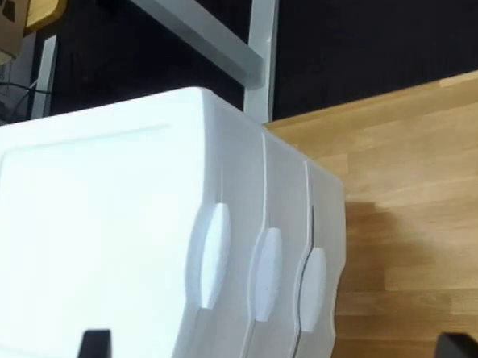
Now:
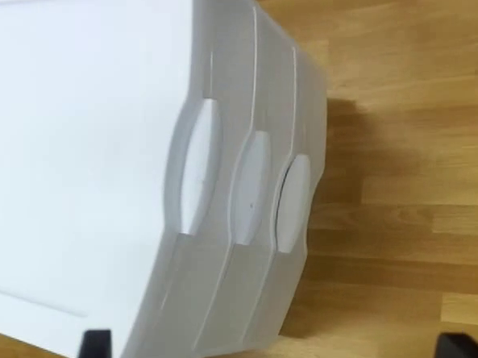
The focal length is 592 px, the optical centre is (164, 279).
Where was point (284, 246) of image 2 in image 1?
[307, 325]
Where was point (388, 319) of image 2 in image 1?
out of view
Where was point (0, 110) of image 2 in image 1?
[67, 220]
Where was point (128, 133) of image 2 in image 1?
[161, 232]
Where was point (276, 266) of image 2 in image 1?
[301, 344]
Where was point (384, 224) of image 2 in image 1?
[407, 309]
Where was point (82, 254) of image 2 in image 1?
[125, 329]
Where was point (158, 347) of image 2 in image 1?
out of view
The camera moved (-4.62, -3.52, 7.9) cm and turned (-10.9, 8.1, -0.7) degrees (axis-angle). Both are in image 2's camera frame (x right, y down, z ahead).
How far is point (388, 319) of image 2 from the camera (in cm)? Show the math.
Match in image 1: out of view, so can't triangulate
Depth by eye ≈ 56.6 cm
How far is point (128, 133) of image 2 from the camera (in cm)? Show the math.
Match in image 1: (161, 232)
Lens distortion: small
Without the rotation = (161, 232) rotated by (10.9, -8.1, 0.7) degrees = (76, 114)
Disparity in x = 76 - 128 = -52 px
Pixels from centre = 76 - 164 = -88 px
Depth = (focal length * move right - pixels from centre * move ahead) / disparity = (592 * (-4.62) - (-88) * 7.9) / (-52) = (-2735.04 - (-695.2)) / (-52) = -2039.84 / (-52) = 39.2 cm
